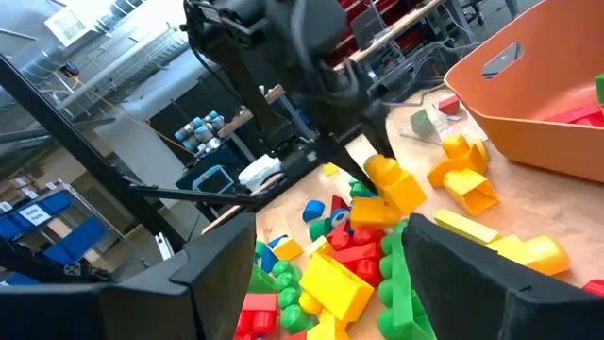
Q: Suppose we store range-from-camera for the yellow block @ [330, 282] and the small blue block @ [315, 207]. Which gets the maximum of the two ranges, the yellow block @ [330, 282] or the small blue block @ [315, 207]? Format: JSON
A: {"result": "the small blue block"}
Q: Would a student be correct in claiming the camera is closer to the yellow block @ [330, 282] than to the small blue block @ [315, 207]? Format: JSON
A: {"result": "yes"}
